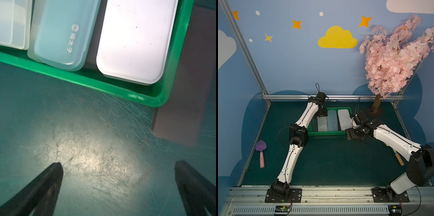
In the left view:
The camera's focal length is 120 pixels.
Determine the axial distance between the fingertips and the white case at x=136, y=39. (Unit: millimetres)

113 millimetres

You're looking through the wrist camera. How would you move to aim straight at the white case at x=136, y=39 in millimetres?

right: 25 millimetres, then up: 87 millimetres

